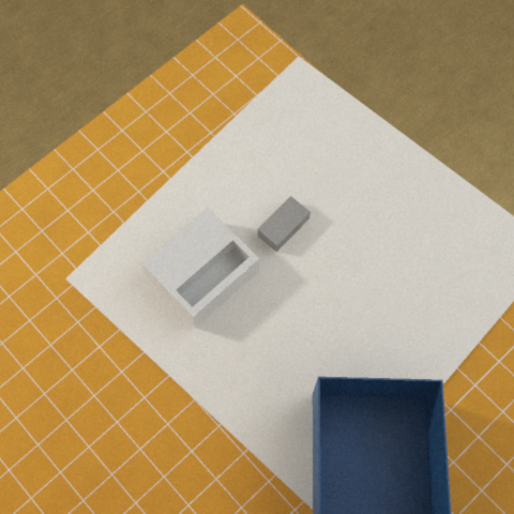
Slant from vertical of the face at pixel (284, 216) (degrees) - 90°
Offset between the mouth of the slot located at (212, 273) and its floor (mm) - 27mm
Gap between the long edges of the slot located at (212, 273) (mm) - 29mm
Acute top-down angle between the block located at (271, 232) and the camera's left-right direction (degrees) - 47°
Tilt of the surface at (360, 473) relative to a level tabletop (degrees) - 0°
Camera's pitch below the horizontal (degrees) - 69°
